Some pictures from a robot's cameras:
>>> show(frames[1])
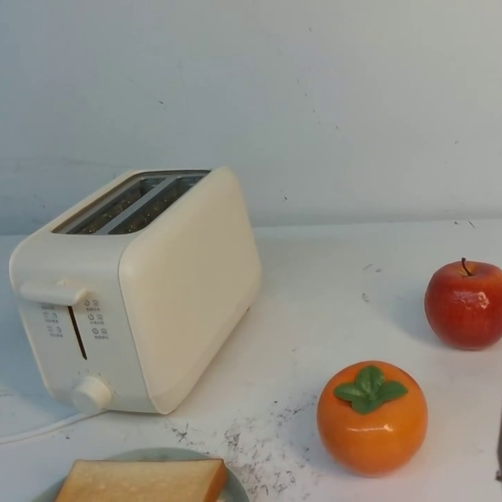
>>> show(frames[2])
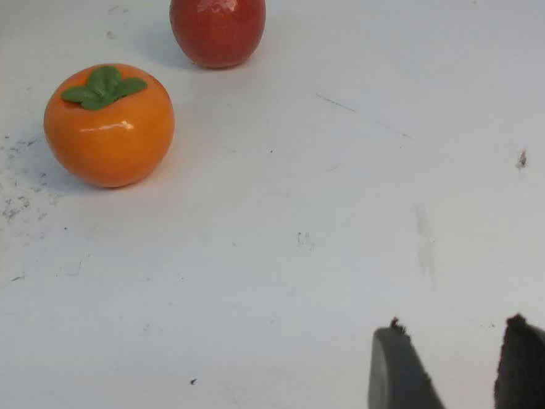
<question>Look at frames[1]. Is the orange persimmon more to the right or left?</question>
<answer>right</answer>
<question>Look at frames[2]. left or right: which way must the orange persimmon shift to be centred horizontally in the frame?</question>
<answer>right</answer>
